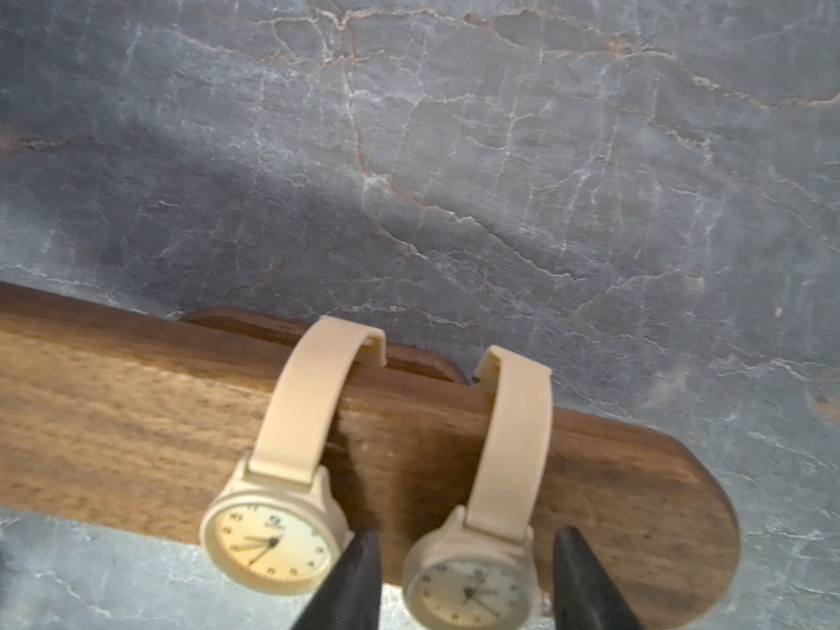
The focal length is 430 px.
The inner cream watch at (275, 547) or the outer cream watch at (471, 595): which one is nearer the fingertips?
outer cream watch

